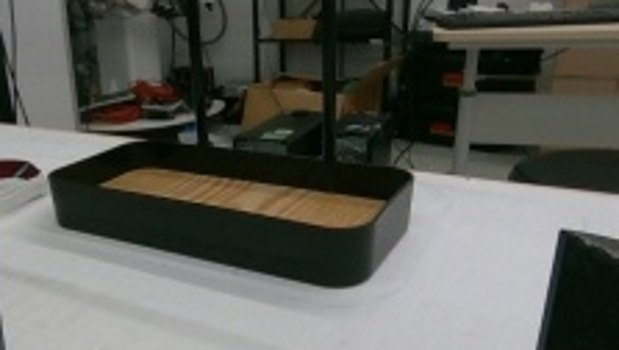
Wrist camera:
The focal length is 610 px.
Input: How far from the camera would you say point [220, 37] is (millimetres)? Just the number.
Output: 3526
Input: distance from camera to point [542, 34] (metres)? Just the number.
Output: 1.331
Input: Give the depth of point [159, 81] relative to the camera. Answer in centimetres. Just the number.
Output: 334.8
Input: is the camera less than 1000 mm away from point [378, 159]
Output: No
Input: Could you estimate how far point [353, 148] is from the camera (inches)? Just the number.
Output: 70.4
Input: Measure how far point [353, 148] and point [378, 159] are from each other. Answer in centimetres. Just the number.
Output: 15.2
